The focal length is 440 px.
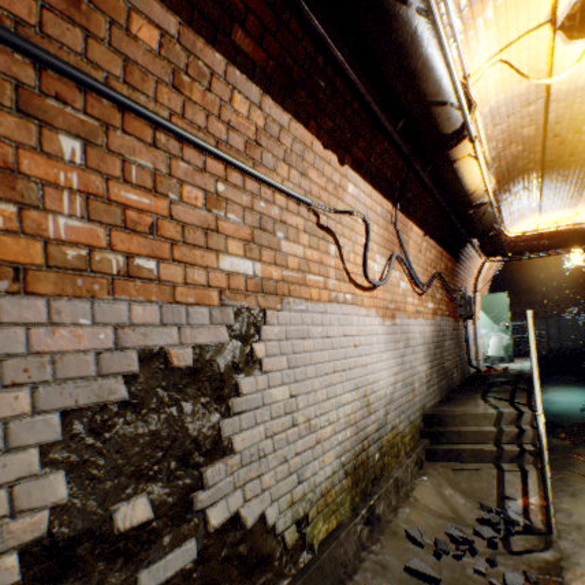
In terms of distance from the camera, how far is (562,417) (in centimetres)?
875

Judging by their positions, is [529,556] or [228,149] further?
[529,556]

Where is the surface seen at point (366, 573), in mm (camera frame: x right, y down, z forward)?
(513, 1934, 2765)

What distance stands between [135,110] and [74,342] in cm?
92

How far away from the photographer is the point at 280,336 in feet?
8.87

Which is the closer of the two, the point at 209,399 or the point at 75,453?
the point at 75,453

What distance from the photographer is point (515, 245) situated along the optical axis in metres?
9.18

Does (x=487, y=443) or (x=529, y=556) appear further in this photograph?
(x=487, y=443)

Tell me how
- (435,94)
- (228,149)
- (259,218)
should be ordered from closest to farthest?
(228,149) → (259,218) → (435,94)

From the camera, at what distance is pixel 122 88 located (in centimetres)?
183

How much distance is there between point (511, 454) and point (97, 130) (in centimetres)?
495

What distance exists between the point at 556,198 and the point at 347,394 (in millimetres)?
8427

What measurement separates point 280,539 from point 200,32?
2610 millimetres

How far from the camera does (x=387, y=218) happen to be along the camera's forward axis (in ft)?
15.5

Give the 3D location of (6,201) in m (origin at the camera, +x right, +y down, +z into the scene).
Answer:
(-0.85, -0.26, 1.42)

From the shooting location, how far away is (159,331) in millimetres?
1858

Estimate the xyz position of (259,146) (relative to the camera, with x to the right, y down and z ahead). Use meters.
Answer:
(-0.18, -0.81, 2.63)

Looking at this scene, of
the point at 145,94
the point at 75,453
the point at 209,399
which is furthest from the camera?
the point at 209,399

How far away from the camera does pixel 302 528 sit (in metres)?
2.61

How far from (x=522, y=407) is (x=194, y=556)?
4883mm

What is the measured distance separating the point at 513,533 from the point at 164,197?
3.96 metres

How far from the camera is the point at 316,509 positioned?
9.21 ft

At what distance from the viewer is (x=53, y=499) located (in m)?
1.34
